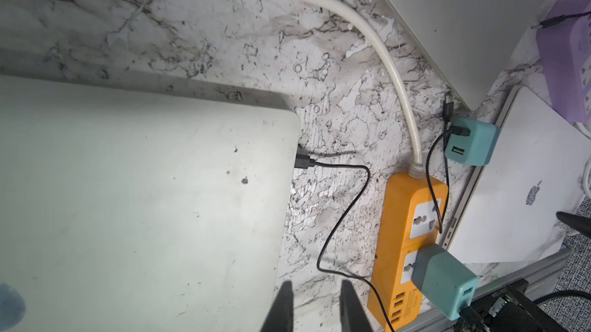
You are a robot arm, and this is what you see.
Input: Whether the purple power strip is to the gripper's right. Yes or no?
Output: Yes.
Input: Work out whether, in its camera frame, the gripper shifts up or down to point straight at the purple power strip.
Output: Up.
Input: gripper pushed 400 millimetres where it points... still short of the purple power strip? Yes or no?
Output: No.
